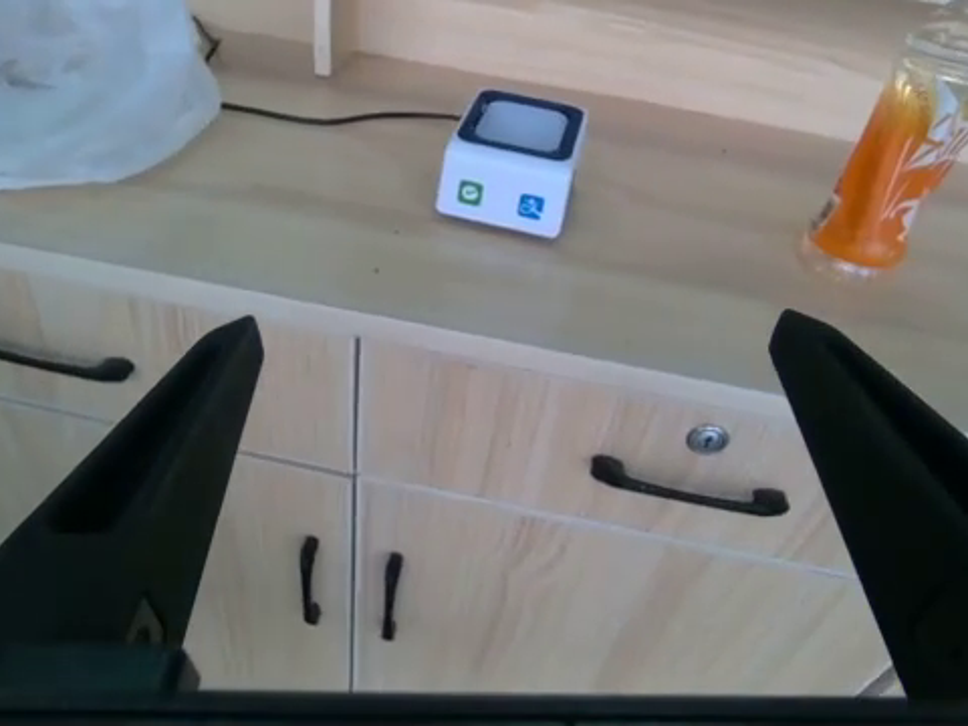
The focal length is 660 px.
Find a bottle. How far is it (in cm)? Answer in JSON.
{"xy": [962, 61], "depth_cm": 41.1}
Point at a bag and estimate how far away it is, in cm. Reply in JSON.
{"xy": [79, 97], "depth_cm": 44.8}
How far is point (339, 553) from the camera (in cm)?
54.3
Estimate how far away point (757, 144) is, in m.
0.68
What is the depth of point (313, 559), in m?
0.55
